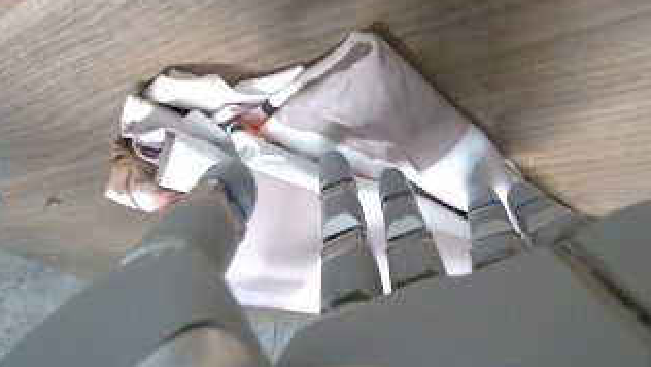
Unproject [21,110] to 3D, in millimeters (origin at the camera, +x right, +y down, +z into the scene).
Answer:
(-203, -46, 317)

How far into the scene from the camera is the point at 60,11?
211 millimetres

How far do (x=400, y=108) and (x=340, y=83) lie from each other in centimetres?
2.5

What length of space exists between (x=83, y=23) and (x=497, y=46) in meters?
0.184

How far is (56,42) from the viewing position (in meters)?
0.235

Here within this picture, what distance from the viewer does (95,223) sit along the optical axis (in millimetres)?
538

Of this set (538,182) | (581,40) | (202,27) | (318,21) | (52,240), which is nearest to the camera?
(581,40)

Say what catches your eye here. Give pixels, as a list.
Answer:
- crumpled fabric (318,149)

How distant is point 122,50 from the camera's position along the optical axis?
0.226 metres

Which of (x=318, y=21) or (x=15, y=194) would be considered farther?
(x=15, y=194)

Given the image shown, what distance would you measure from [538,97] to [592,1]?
49 mm

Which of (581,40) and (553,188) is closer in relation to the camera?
(581,40)

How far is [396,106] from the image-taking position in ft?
0.578

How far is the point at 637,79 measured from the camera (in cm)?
16.2

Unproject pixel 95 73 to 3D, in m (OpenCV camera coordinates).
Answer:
(-0.123, -0.055, 0.250)

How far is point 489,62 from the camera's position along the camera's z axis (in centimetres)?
17.3

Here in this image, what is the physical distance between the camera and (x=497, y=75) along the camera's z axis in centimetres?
17.7

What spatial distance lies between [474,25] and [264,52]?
8.9cm
